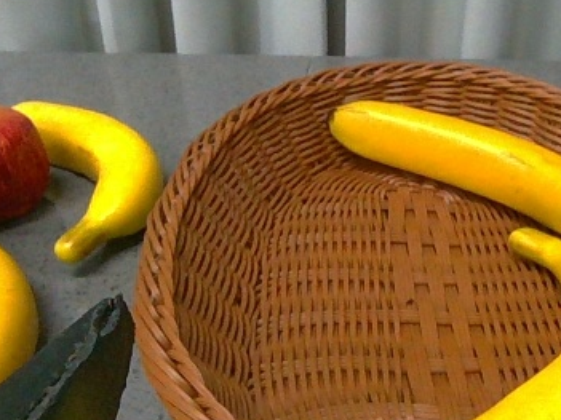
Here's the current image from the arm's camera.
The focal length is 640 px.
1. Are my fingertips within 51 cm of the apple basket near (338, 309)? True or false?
true
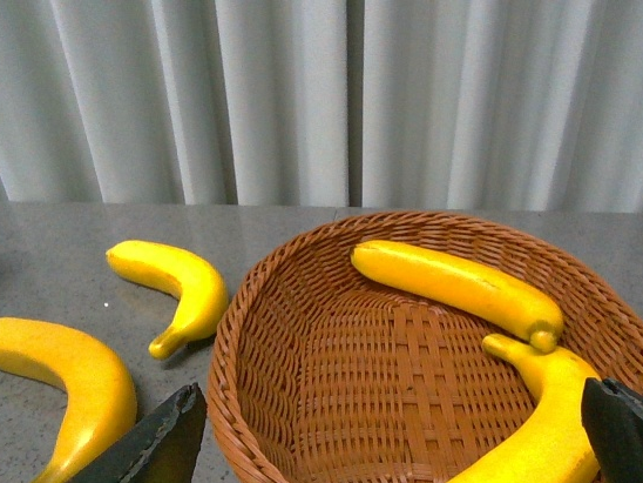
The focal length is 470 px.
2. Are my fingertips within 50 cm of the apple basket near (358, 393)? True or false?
true
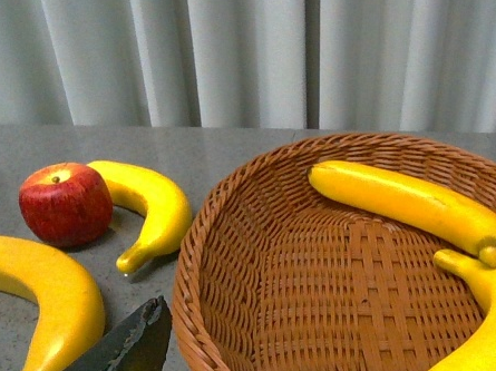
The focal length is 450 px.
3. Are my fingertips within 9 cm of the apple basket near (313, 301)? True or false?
false
